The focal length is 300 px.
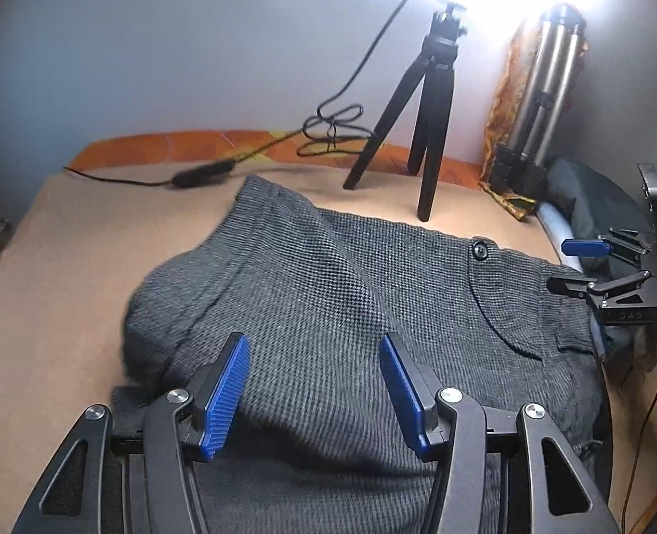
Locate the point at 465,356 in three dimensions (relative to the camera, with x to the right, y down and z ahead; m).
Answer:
(0.101, 0.066, 0.196)

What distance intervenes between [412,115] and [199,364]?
372 millimetres

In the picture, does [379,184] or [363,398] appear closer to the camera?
[363,398]

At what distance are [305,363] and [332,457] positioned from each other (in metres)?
0.05

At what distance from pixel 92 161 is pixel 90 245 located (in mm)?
180

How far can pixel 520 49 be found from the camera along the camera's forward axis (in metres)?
0.23

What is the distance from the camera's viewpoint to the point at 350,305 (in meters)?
0.20

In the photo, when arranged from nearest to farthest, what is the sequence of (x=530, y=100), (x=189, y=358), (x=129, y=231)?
(x=189, y=358) < (x=129, y=231) < (x=530, y=100)

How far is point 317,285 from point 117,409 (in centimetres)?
15.8

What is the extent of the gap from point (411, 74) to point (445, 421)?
10.25 inches

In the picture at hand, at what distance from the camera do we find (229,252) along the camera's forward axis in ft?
0.62

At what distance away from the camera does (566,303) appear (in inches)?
9.02

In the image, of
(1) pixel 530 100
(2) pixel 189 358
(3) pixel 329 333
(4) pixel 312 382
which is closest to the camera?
(2) pixel 189 358

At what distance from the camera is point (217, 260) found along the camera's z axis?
0.18 m

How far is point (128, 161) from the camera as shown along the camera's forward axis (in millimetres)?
300

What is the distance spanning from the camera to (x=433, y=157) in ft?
0.84

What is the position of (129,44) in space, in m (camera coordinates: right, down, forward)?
(-0.252, -0.286, 0.234)

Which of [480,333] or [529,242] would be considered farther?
[529,242]

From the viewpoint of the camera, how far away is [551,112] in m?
0.25

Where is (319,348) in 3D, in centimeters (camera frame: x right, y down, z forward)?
(-0.5, 4.7, 16.8)

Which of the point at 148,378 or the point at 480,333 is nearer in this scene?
the point at 148,378

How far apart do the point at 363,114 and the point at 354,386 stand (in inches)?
12.98

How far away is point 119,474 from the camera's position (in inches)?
1.91
